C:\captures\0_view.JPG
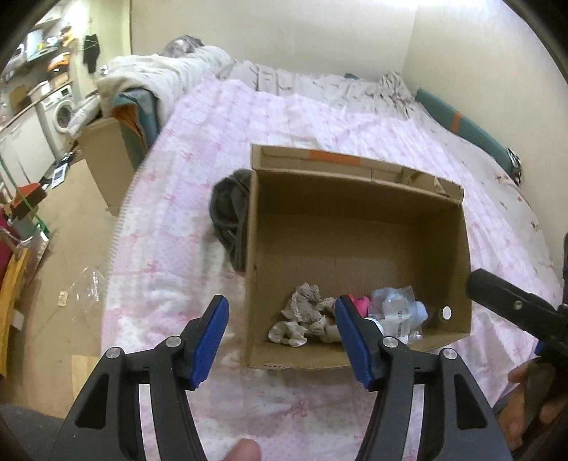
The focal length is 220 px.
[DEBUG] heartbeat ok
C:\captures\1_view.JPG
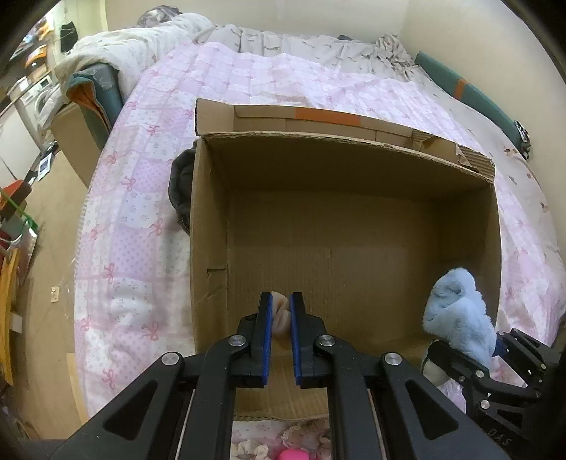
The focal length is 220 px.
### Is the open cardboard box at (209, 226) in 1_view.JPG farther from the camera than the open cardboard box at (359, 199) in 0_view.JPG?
Nope

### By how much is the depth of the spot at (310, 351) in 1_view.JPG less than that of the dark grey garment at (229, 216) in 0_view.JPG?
0.239m

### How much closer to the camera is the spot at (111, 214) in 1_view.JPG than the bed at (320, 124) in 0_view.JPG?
0.360m

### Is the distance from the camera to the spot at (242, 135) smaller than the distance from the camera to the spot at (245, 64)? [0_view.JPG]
Yep

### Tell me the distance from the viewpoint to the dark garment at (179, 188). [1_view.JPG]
0.229m

